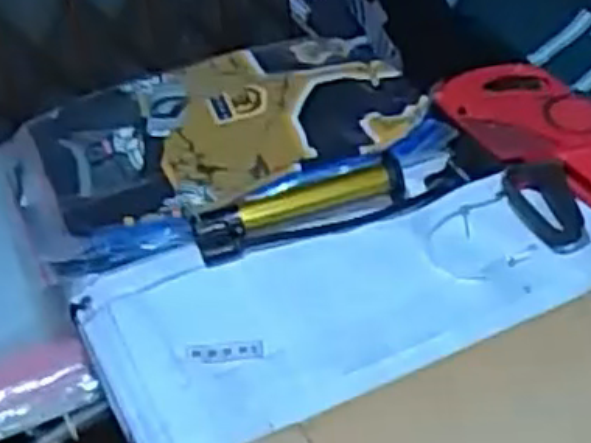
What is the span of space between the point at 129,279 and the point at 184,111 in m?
0.227

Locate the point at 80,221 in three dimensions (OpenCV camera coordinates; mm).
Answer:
(-193, 0, 910)

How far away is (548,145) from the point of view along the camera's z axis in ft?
2.961

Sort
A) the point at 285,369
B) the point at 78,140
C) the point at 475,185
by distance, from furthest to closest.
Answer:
1. the point at 78,140
2. the point at 475,185
3. the point at 285,369

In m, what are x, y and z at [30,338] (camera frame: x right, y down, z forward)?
(-0.244, 0.107, 0.928)

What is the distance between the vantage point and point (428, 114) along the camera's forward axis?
94.6cm

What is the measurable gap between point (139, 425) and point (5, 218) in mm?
378

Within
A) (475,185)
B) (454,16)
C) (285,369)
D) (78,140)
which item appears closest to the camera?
(285,369)

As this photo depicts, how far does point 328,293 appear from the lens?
83.9 centimetres

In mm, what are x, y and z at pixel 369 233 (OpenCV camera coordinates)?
(64, 11, 882)

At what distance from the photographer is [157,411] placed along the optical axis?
74.6 centimetres

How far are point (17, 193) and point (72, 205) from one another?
120 millimetres

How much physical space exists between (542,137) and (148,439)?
43.4 centimetres

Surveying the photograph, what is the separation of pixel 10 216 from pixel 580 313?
576mm

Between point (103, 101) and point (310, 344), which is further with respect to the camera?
point (103, 101)

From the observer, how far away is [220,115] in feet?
3.317

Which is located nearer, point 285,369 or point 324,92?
point 285,369

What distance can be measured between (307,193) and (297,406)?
0.726 feet

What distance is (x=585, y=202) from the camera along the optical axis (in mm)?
876

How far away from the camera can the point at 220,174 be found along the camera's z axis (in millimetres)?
950

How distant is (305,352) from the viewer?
79.4 cm

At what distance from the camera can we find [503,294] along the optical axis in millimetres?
824

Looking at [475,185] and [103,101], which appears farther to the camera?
[103,101]
